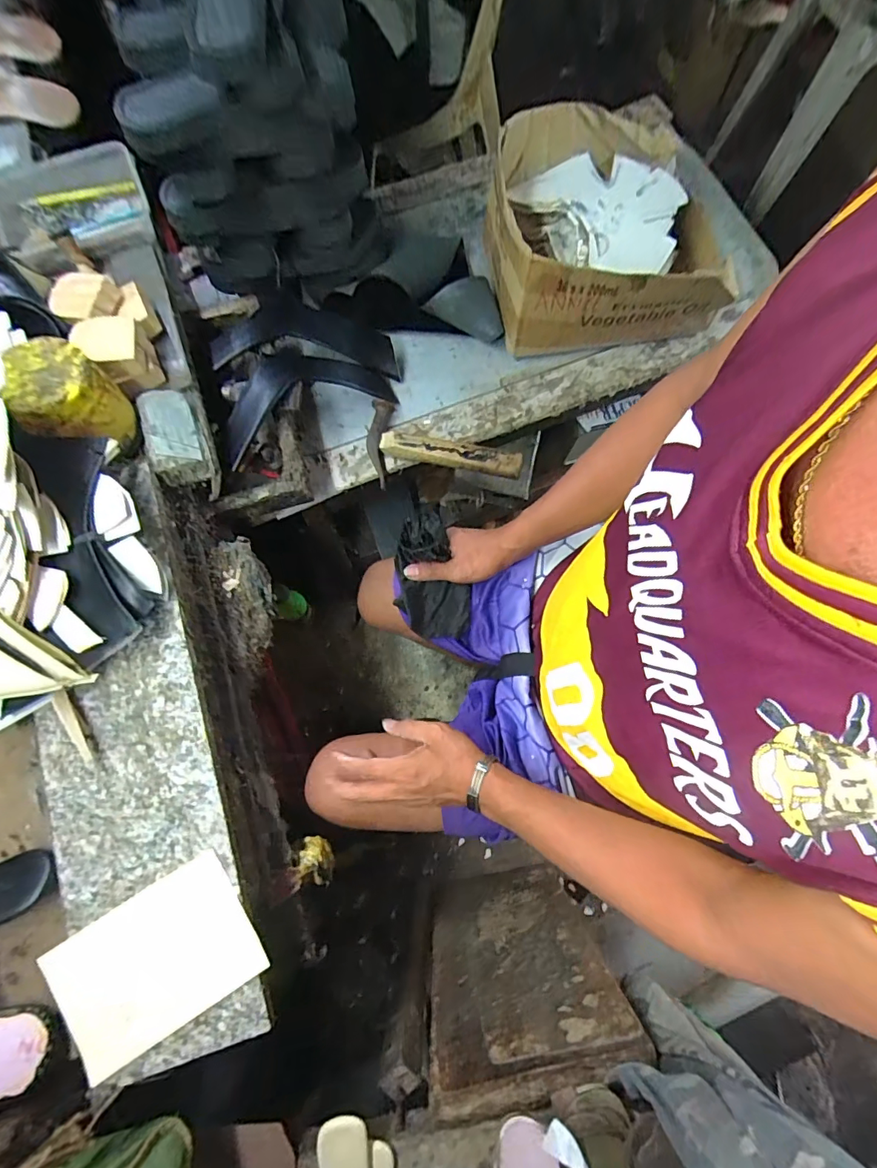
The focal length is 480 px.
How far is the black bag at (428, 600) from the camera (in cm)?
63.4
